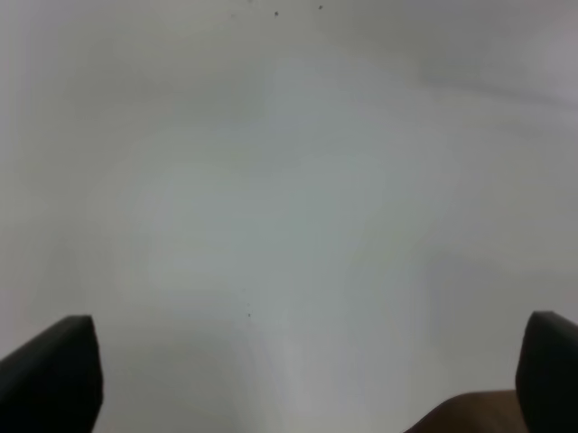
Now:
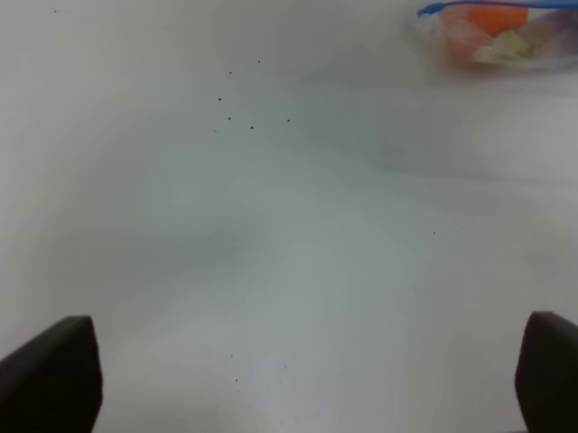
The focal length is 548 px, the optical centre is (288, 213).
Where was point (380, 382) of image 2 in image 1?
[406, 333]
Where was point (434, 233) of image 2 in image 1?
[486, 169]
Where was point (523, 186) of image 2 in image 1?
out of view
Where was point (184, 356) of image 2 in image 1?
[191, 296]
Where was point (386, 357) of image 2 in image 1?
[414, 308]
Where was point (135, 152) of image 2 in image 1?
[124, 50]
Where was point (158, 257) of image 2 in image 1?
[158, 184]
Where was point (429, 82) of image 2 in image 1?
out of view
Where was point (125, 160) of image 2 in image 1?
[112, 59]
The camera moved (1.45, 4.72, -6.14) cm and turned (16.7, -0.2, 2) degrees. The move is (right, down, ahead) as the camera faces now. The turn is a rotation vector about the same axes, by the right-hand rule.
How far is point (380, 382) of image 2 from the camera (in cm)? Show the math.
Match in image 1: (406, 333)
Lens distortion: small
Without the rotation = (406, 333) rotated by (-16.7, 0.2, -2) degrees = (429, 513)
Disparity in y = 513 - 382 = 131 px
Pixels from centre = 513 - 213 = 300 px
Depth = (focal length * move down - pixels from centre * move ahead) / disparity = (548 * 4.72 - 300 * (-6.14)) / 131 = (2586.56 - (-1842)) / 131 = 4428.56 / 131 = 33.8 cm
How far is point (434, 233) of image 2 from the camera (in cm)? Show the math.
Match in image 1: (486, 169)
Lens distortion: small
Without the rotation = (486, 169) rotated by (-16.7, 0.2, -2) degrees = (493, 323)
Disparity in y = 323 - 233 = 90 px
Pixels from centre = 323 - 213 = 110 px
Depth = (focal length * move down - pixels from centre * move ahead) / disparity = (548 * 4.72 - 110 * (-6.14)) / 90 = (2586.56 - (-675.4)) / 90 = 3261.96 / 90 = 36.2 cm
